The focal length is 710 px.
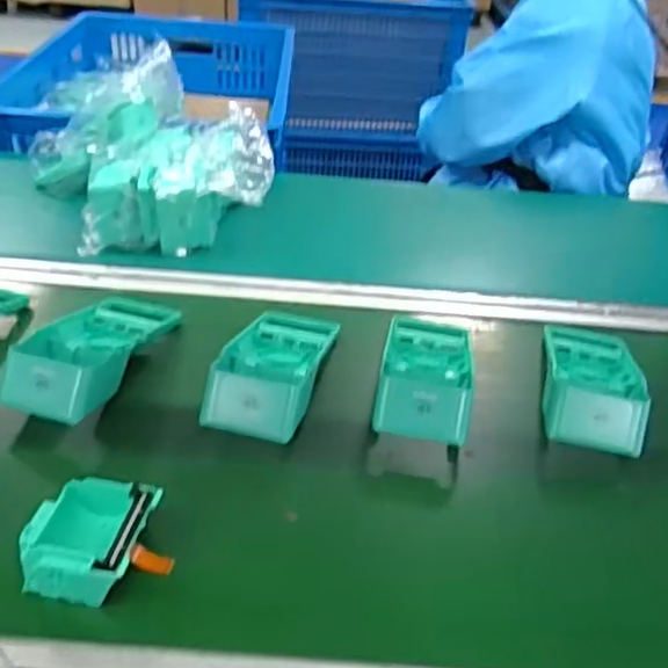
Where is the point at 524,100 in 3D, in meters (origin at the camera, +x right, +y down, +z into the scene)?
(0.310, -0.380, 1.160)

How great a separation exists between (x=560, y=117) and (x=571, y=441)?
2.322 feet

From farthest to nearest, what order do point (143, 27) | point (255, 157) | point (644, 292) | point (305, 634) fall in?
point (143, 27) > point (644, 292) > point (255, 157) > point (305, 634)

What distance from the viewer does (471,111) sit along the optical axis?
3.948ft

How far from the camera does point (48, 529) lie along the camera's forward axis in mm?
480

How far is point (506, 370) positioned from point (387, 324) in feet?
0.423

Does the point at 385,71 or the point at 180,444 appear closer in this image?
the point at 180,444

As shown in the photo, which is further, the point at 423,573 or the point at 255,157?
the point at 255,157

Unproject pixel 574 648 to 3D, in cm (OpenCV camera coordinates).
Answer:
(22.4, 29.3, 66.4)

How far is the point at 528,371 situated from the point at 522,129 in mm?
602

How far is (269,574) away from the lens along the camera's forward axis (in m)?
0.524

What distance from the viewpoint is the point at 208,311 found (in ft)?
2.516

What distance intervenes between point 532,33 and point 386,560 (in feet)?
3.085

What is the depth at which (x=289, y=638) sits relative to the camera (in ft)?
1.686

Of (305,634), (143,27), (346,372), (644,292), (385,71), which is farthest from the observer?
(385,71)

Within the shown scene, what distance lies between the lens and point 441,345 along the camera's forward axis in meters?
0.702

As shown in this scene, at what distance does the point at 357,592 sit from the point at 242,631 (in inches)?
3.65

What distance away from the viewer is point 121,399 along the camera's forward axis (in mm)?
638

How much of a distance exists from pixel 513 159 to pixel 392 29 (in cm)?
114.3

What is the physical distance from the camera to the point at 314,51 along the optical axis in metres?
2.177

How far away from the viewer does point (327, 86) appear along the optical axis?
2.246 m

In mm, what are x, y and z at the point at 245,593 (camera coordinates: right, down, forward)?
(-64, 187, 514)

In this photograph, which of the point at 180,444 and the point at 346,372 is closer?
the point at 180,444
